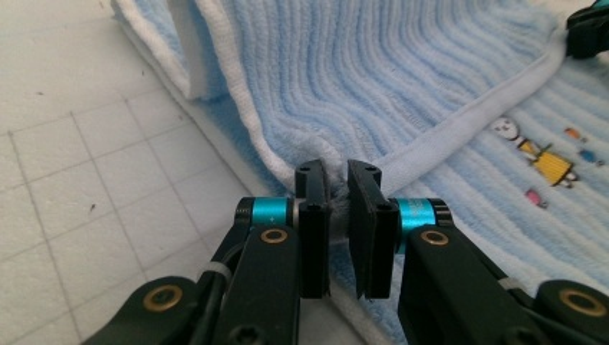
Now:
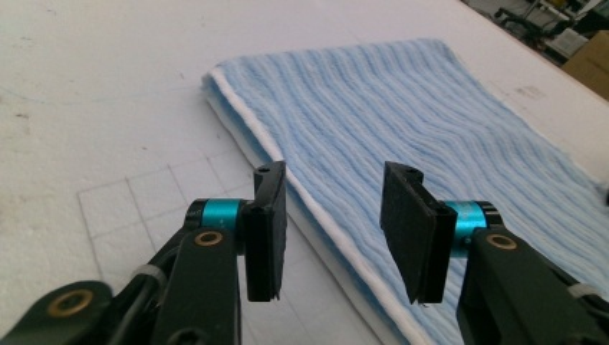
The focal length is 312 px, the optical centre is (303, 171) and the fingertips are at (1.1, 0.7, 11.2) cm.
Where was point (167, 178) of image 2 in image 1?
[67, 128]
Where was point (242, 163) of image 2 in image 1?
[169, 103]
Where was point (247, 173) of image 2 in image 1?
[177, 115]
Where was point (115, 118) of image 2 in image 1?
[3, 59]
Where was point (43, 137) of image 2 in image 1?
out of view
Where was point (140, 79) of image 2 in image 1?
[42, 12]
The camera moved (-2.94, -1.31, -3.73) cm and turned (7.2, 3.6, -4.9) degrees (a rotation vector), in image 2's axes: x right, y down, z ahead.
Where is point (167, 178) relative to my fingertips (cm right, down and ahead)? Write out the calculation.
Same point in image 1: (67, 128)
Lens distortion: small
Without the rotation = (67, 128) rotated by (-7.2, -3.6, 4.9) degrees = (41, 145)
Disparity in x = 41 - 167 = -126 px
Pixels from centre = 41 - 303 = -262 px
Depth = (focal length · move right - pixels from centre · move ahead) / disparity = (312 · (-2.94) - (-262) · (-3.73)) / (-126) = (-917.28 - 977.26) / (-126) = -1894.54 / (-126) = 15.0 cm
Right of the camera = (x - centre x) · depth / focal length = (167 - 303) · 15.0 / 312 = -6.5 cm
Down from the camera = (y - centre y) · depth / focal length = (178 - 171) · 15.0 / 312 = 0.3 cm
From the fingertips = (right, down, depth) - fingertips = (-6.5, 0.3, 15.0) - (1.1, 0.7, 11.2) = (-7.6, -0.4, 3.8) cm
Between the fingers? no
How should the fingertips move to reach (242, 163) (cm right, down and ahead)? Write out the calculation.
Same point in image 1: (169, 103)
Lens distortion: small
Without the rotation = (169, 103) rotated by (-7.2, -3.6, 4.9) degrees = (153, 130)
Disparity in x = 153 - 242 = -89 px
Pixels from centre = 153 - 303 = -150 px
Depth = (focal length · move right - pixels from centre · move ahead) / disparity = (312 · (-2.94) - (-150) · (-3.73)) / (-89) = (-917.28 - 559.5) / (-89) = -1476.78 / (-89) = 16.6 cm
Right of the camera = (x - centre x) · depth / focal length = (242 - 303) · 16.6 / 312 = -3.2 cm
Down from the camera = (y - centre y) · depth / focal length = (163 - 171) · 16.6 / 312 = -0.4 cm
From the fingertips = (right, down, depth) - fingertips = (-3.2, -0.4, 16.6) - (1.1, 0.7, 11.2) = (-4.3, -1.1, 5.4) cm
Between the fingers? no
